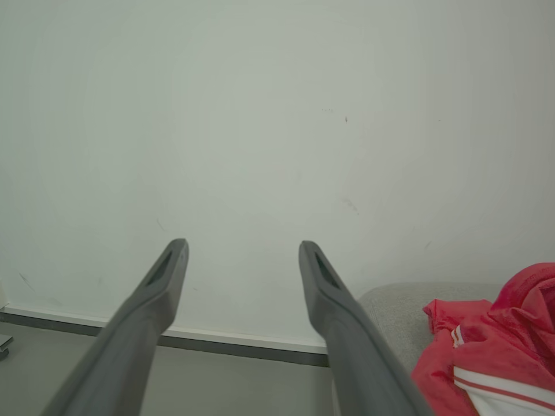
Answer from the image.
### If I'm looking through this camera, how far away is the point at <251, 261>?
65.0 cm from the camera.

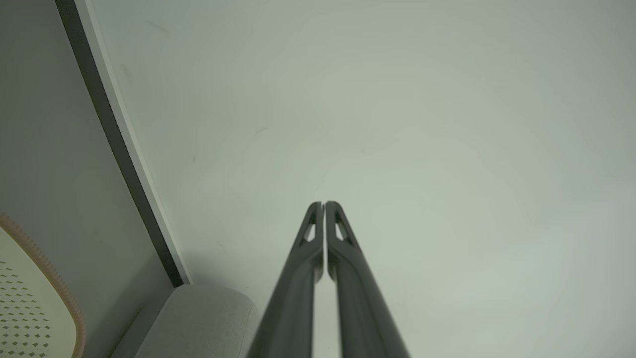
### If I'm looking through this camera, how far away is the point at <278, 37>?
46.6 cm from the camera.

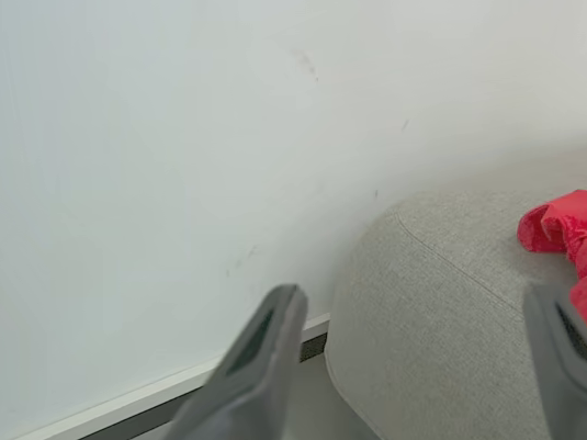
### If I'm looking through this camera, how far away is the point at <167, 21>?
46.8 cm from the camera.

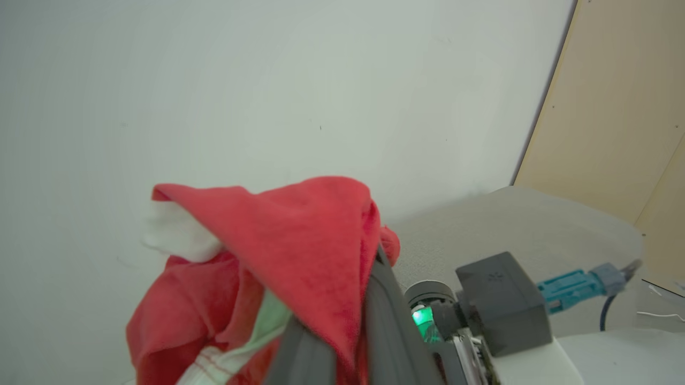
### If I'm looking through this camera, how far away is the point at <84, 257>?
41.2 cm from the camera.

